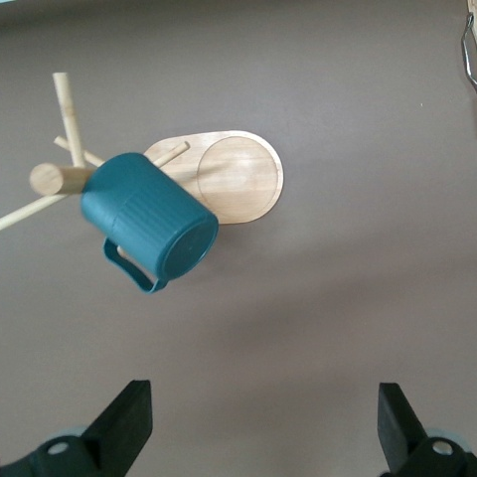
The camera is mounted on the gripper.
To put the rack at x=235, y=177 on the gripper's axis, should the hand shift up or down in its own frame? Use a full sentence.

In the gripper's own frame, pointing straight at the rack at x=235, y=177 requires the gripper to move up.

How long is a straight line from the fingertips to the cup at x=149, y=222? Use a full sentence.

The distance separating the cup at x=149, y=222 from the fingertips is 20.4 cm.

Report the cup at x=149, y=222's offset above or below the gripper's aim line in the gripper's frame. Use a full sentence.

The up/down move of the end effector in its own frame that lines it up with the cup at x=149, y=222 is 6.6 cm up.

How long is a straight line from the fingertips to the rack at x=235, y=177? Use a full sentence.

The distance separating the rack at x=235, y=177 from the fingertips is 44.0 cm.

